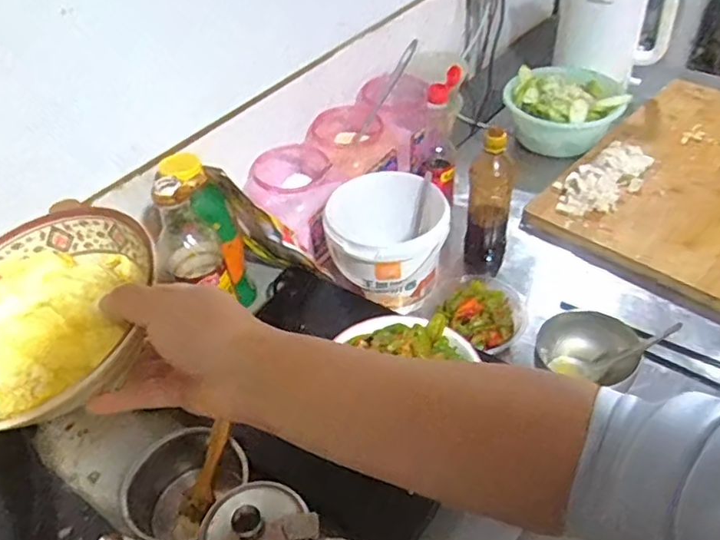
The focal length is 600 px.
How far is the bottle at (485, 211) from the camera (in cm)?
88.0
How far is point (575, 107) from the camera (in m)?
1.09
